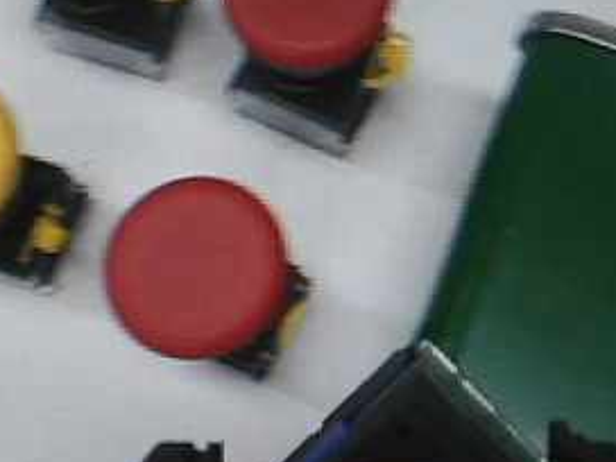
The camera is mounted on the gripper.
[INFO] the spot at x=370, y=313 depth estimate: 30.2 centimeters
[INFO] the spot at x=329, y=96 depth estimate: 27.9 centimeters
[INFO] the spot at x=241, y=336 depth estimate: 22.8 centimeters
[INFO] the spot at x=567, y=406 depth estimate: 22.7 centimeters
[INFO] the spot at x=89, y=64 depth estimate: 31.9 centimeters
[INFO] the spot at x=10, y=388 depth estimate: 30.1 centimeters
